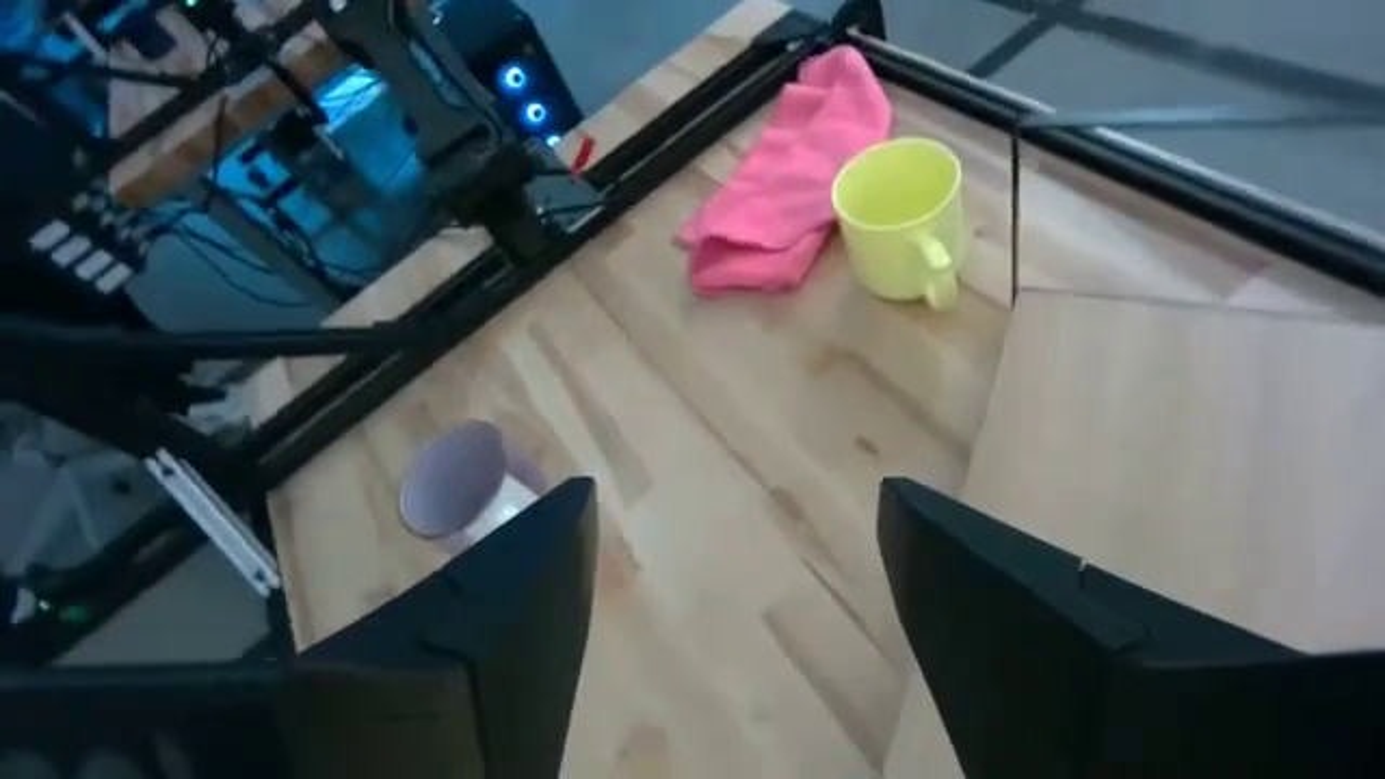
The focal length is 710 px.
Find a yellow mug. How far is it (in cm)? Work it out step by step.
Location: (897, 187)
Edges: (898, 139), (898, 299)
Size in the image = 299 − 139 = 160 px
True size ≈ 11.3 cm
Distance from the camera = focal length × true size ÷ size in the image = 710 × 11.3 ÷ 160 = 50.1 cm
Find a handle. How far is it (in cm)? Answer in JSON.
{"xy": [940, 282], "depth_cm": 48.7}
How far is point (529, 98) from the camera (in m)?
2.076
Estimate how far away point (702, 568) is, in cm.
48.0
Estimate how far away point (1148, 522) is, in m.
0.357
